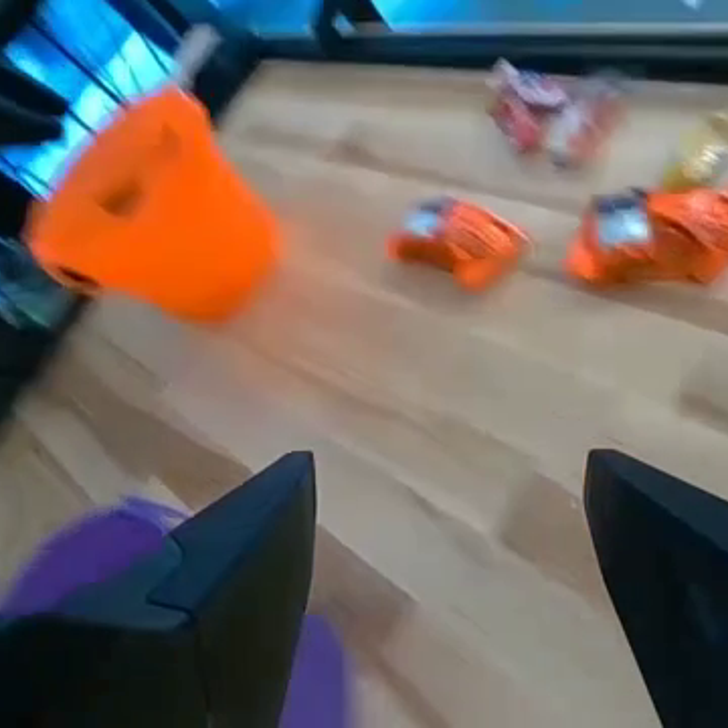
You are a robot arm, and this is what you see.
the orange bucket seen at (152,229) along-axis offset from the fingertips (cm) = 31
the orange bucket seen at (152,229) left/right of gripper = left
